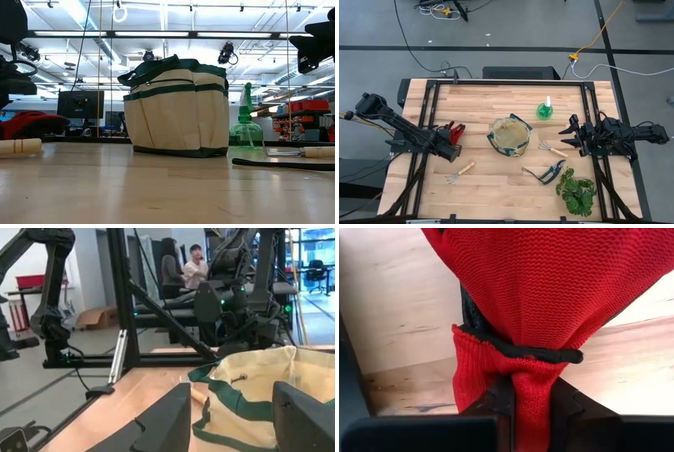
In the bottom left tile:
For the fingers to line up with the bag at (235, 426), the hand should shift 15 mm right.
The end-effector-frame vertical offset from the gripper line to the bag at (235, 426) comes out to 101 mm down.
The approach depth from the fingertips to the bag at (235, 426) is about 118 mm.
